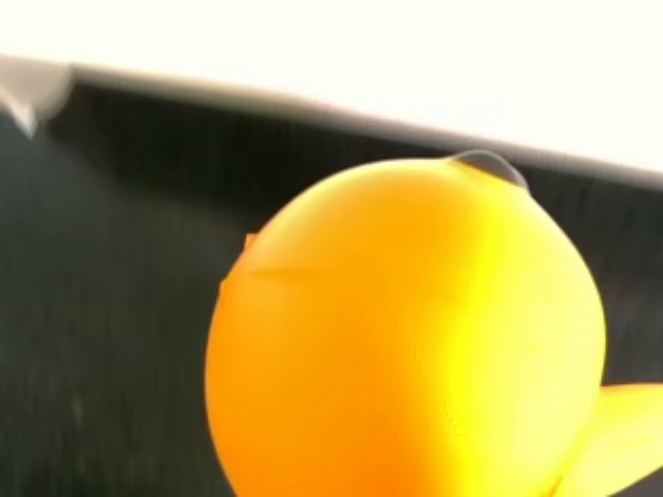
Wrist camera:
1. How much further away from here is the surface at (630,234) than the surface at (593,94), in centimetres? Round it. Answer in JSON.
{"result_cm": 8}
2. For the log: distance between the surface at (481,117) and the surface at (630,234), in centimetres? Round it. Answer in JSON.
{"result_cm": 12}
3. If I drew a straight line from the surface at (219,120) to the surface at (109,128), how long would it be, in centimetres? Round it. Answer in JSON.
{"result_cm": 6}
